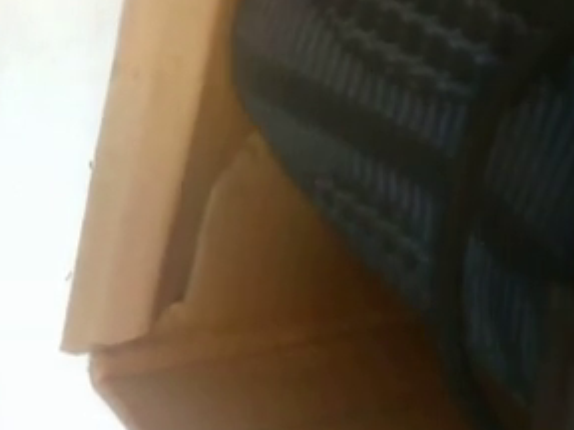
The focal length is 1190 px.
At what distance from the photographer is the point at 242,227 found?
25.5cm

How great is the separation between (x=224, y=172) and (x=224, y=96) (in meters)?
0.02

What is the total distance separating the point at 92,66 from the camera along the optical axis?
19.03 inches

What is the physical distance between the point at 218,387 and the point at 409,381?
0.04m

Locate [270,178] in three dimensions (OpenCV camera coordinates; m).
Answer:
(-0.004, -0.008, 0.254)

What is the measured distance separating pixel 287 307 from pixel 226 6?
72mm

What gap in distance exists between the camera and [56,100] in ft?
1.67

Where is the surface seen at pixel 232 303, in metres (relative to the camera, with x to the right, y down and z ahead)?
(-0.012, 0.019, 0.260)

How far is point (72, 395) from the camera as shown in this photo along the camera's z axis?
1.659 feet

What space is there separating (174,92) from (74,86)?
0.27 m

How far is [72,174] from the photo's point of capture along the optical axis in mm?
499

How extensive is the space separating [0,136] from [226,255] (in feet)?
1.05

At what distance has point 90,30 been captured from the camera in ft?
1.59

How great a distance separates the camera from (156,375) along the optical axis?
24.6 centimetres

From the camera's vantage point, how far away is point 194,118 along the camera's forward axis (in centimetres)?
23.9

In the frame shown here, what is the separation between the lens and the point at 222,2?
23.2 centimetres

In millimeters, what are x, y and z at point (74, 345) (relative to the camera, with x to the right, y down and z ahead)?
(-44, 27, 250)
